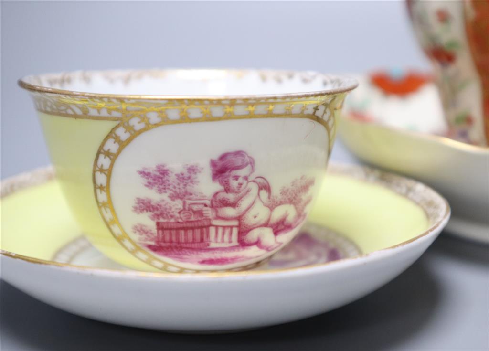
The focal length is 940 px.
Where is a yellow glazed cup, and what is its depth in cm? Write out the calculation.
Location: (190, 160)
Edge pixels: (51, 155), (327, 160)
Span in the image = √((327 - 51)² + (160 - 155)²) = 276 px
Physical span ≈ 6.6 cm
Depth = focal length · physical span / span in the image = 940 · 6.6 / 276 = 22.5 cm
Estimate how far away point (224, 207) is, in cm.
22.3
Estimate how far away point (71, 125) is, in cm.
22.4
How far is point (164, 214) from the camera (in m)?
0.223
